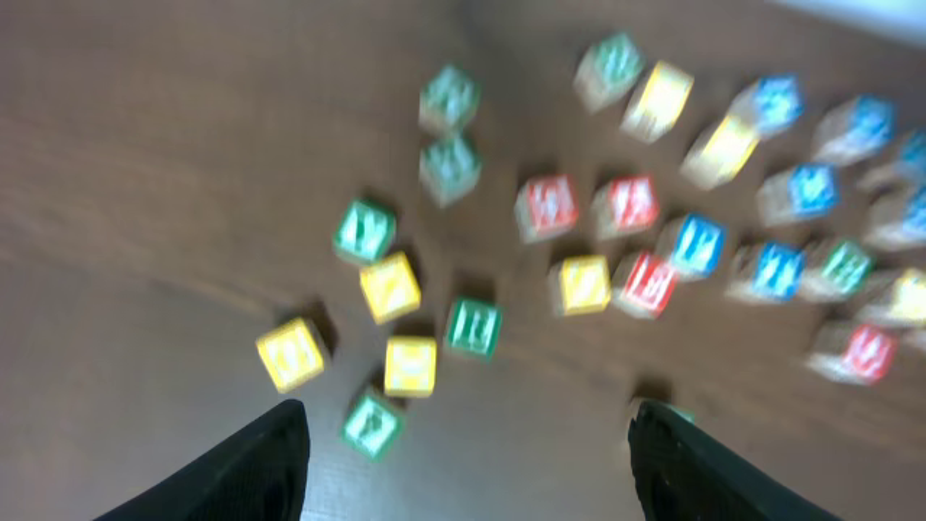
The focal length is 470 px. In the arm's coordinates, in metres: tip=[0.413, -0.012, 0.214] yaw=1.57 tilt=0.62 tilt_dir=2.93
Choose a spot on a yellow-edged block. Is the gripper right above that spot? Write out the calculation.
Yellow-edged block: at (583, 275)
Spot straight below the gripper: (417, 364)
Offset right in the image ≈ 0.106 m
Offset up in the image ≈ 0.056 m
Image right, in the arm's axes = (cos(yaw), sin(yaw)) = (cos(1.57), sin(1.57)) = (0.001, 1.000)
Image up, in the arm's axes = (-sin(yaw), cos(yaw)) = (-1.000, 0.001)
Move = offset right × image right + offset up × image up = 0.106 × (0.001, 1.000) + 0.056 × (-1.000, 0.001) = (-0.056, 0.106) m
Target = tip + move = (0.413, -0.012) + (-0.056, 0.106) = (0.357, 0.094) m
Length of the move = √((-0.056)² + 0.106²) = 0.120 m
Lined up (within 0.02 m)? 0.120 ≥ 0.02, so no
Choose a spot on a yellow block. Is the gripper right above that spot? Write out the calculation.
Yellow block: at (413, 349)
Spot straight below the gripper: (417, 364)
Offset right in the image ≈ -0.002 m
Offset up in the image ≈ 0.009 m
Image right, in the arm's axes = (cos(yaw), sin(yaw)) = (cos(1.57), sin(1.57)) = (0.001, 1.000)
Image up, in the arm's axes = (-sin(yaw), cos(yaw)) = (-1.000, 0.001)
Move = offset right × image right + offset up × image up = -0.002 × (0.001, 1.000) + 0.009 × (-1.000, 0.001) = (-0.009, -0.002) m
Target = tip + move = (0.413, -0.012) + (-0.009, -0.002) = (0.404, -0.014) m
Length of the move = √((-0.009)² + (-0.002)²) = 0.009 m
Lined up (within 0.02 m)? 0.009 < 0.02, so yes
